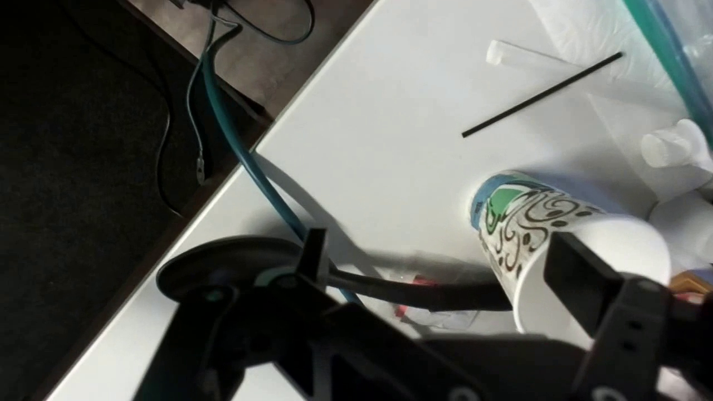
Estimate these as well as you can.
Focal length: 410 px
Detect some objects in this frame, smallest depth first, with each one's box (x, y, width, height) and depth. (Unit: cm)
- patterned paper cup: [471, 172, 200, 174], 25.0 cm
- white plastic tube: [486, 40, 199, 73], 27.5 cm
- white plastic tube: [641, 119, 72, 53], 29.2 cm
- clear plastic bag: [387, 253, 92, 78], 34.1 cm

